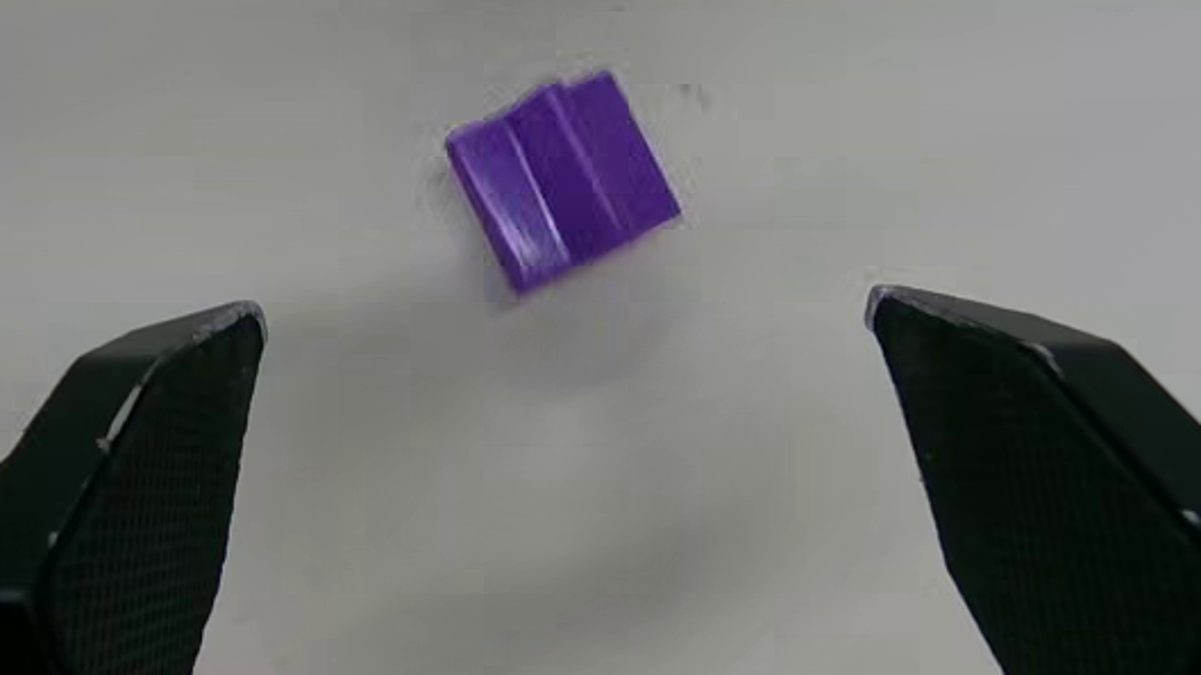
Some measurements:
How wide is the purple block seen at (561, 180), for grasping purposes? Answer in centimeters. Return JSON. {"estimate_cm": 3.0}
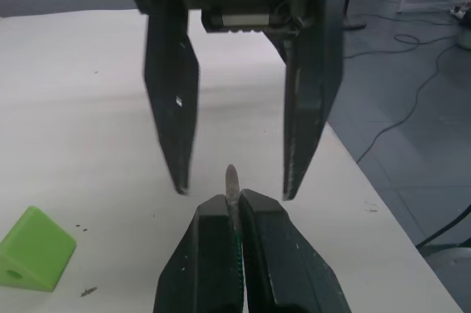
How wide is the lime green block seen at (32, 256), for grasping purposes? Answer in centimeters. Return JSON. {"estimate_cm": 3.2}
